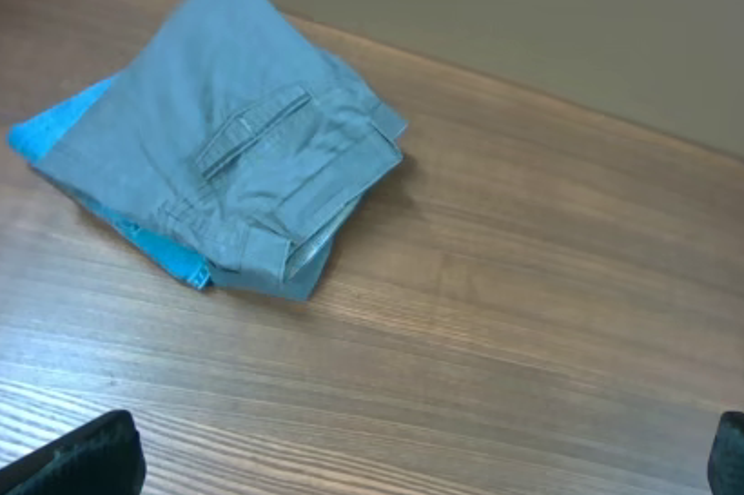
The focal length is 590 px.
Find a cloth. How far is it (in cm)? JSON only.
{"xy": [231, 147], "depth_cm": 52.6}
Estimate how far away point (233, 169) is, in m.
0.527
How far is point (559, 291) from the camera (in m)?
0.638
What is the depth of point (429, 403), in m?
0.540
